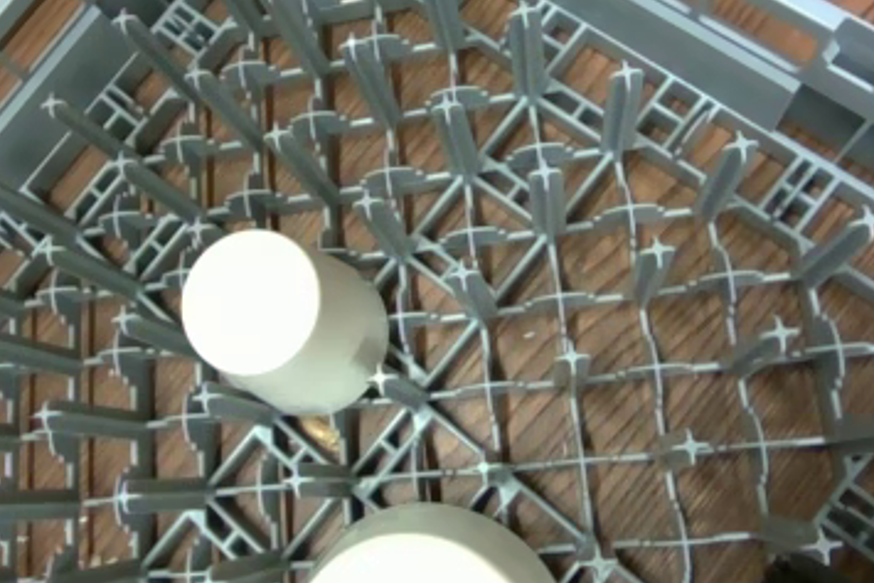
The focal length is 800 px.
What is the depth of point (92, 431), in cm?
37.4
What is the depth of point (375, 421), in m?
0.393
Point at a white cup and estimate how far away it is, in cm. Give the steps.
Position in the image: (284, 313)
Edges: (244, 390), (320, 254)
Size in the image = √((320 - 244)² + (390 - 254)²) = 156 px
Real size ≈ 6.1 cm
Depth = focal length × real size / size in the image = 800 × 6.1 / 156 = 31.3 cm
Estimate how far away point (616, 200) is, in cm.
39.4
